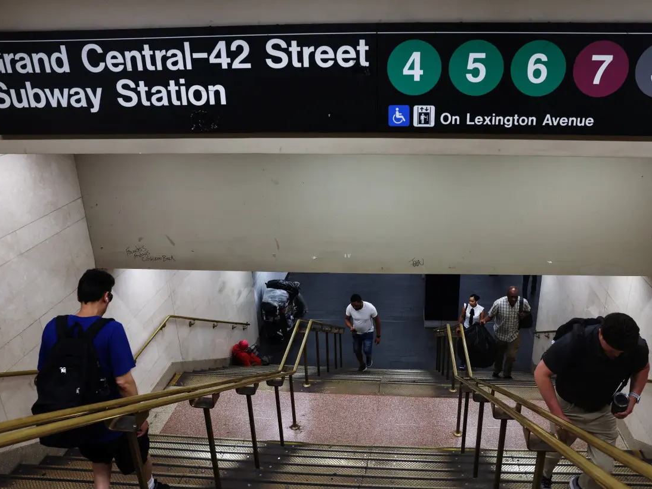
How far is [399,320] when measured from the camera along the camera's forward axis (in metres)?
10.2

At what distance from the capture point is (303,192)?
4.78 meters

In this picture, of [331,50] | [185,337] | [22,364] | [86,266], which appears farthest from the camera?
[185,337]

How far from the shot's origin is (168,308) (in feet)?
22.0

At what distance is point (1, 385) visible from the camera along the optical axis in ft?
13.2

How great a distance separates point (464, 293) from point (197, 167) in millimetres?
7928

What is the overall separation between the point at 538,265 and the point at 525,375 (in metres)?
3.39

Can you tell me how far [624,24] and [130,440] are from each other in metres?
3.28

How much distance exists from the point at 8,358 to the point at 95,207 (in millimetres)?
1623

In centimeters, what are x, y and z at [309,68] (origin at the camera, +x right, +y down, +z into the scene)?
(-10, -102, 286)

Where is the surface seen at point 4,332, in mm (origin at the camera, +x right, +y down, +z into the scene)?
(-2569, 704, 4044)

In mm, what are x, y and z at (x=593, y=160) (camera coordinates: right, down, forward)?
(2381, -745, 4324)

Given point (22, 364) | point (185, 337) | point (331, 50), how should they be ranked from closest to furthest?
point (331, 50)
point (22, 364)
point (185, 337)

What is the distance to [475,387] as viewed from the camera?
151 inches

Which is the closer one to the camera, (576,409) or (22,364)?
(576,409)

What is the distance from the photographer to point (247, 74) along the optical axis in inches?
115

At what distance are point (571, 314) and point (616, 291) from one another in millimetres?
1472

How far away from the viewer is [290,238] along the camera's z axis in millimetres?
4975

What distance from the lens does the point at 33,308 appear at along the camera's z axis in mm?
4357

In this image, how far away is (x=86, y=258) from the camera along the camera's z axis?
514cm

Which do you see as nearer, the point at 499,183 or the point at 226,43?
the point at 226,43

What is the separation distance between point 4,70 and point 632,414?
20.8 feet

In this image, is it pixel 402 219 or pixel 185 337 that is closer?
pixel 402 219
